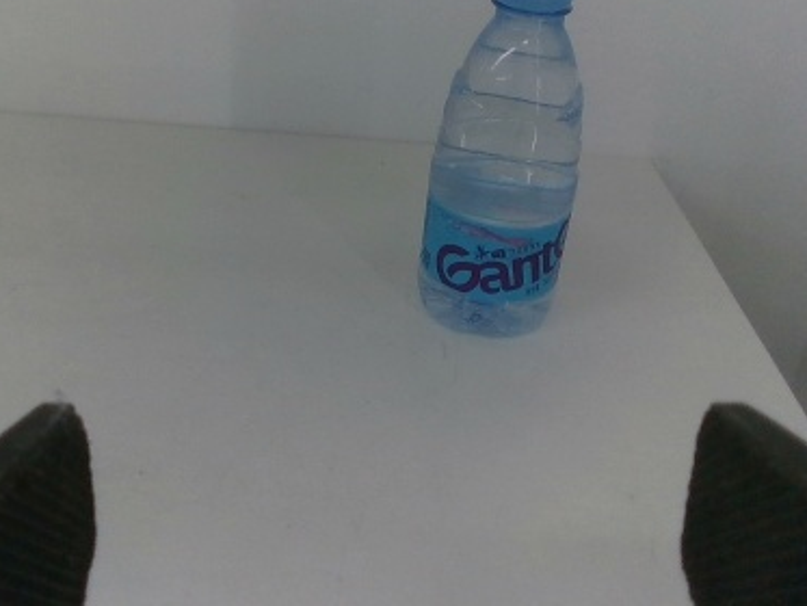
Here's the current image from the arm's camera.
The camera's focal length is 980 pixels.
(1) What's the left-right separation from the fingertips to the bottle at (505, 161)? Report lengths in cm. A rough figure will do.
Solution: right: 6
